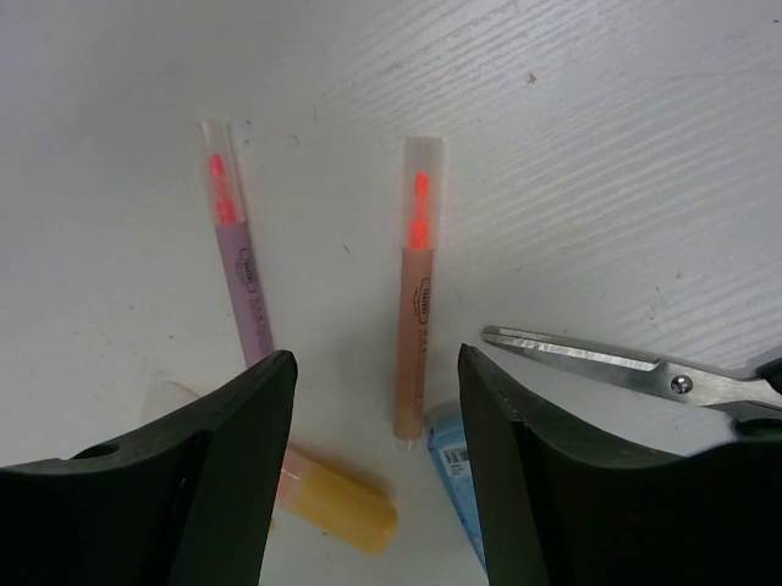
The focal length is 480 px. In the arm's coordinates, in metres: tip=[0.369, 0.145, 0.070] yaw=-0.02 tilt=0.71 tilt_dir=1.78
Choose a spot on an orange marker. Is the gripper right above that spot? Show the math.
Orange marker: at (422, 188)
Where the gripper would land: (398, 328)
Offset right in the picture ~ 0.010 m
Offset up in the picture ~ 0.052 m
Picture right, in the arm's axes = (cos(yaw), sin(yaw)) = (cos(-0.02), sin(-0.02)) = (1.000, -0.020)
Picture up, in the arm's axes = (-sin(yaw), cos(yaw)) = (0.020, 1.000)
Move = offset right * picture right + offset up * picture up = 0.010 * (1.000, -0.020) + 0.052 * (0.020, 1.000) = (0.011, 0.052) m
Target = tip + move = (0.369, 0.145) + (0.011, 0.052) = (0.380, 0.197) m
Length of the move = sqrt(0.011**2 + 0.052**2) = 0.053 m
Lined up (within 0.02 m)? 0.053 >= 0.02, so no
